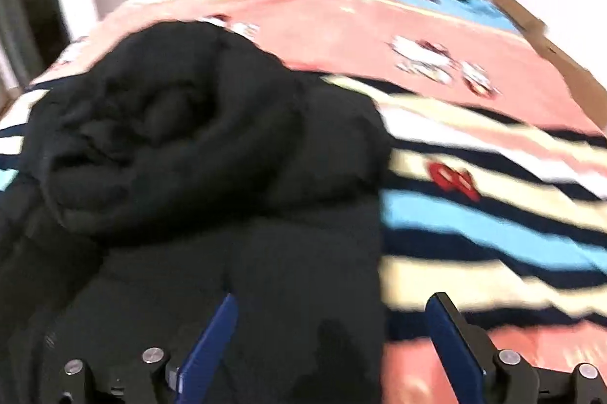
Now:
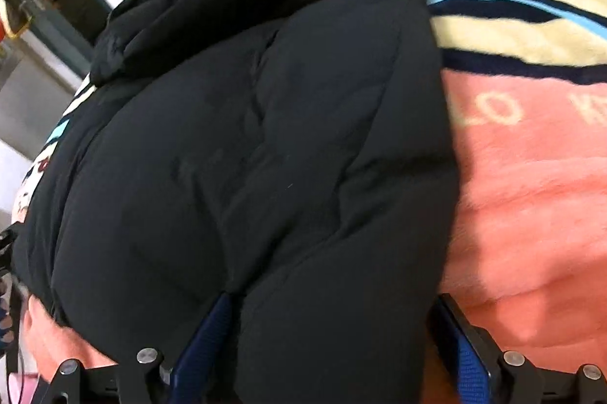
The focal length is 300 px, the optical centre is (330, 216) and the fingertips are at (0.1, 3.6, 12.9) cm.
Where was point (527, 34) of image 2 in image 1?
[459, 281]
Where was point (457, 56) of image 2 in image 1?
[398, 322]
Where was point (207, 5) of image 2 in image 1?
[168, 209]
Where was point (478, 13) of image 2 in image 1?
[425, 253]
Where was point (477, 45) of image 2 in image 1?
[416, 303]
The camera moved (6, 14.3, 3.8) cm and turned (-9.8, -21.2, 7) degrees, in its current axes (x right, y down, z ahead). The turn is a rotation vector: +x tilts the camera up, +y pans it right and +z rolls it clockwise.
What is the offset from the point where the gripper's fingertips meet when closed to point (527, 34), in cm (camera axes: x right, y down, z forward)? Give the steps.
Match in image 1: (459, 281)
Lens distortion: too large to triangulate
Estimated depth ≈ 16.3 cm
Right of the camera ≈ 15.2 cm
Down from the camera ≈ -14.1 cm
Offset = (right, down, depth) - fingertips = (15.2, -14.1, 16.3) - (0.1, 3.6, 12.9) = (15.1, -17.7, 3.4) cm
Would the fingertips close on that exact spot? no
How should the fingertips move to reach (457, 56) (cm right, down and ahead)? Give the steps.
Match in image 1: (398, 322)
Lens distortion: too large to triangulate
Estimated depth ≈ 16.7 cm
Right of the camera ≈ 8.5 cm
Down from the camera ≈ -10.7 cm
Offset = (right, down, depth) - fingertips = (8.5, -10.7, 16.7) - (0.1, 3.6, 12.9) = (8.4, -14.3, 3.8) cm
Would the fingertips close on that exact spot? no
